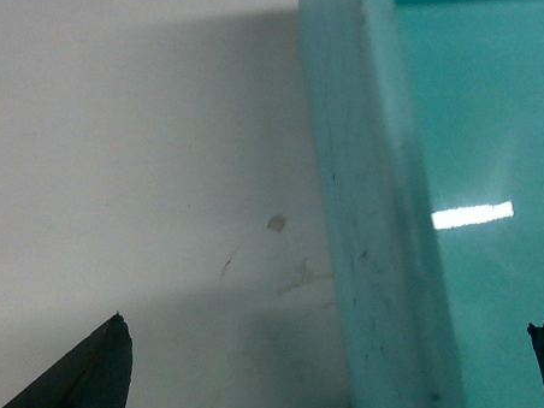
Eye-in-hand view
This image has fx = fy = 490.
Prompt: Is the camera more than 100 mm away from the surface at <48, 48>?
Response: Yes

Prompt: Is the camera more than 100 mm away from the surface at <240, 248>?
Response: Yes

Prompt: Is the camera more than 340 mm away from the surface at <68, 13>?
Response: No

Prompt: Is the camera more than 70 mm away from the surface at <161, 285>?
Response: Yes

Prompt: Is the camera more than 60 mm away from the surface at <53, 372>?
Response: Yes

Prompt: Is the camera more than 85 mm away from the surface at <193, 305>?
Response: Yes

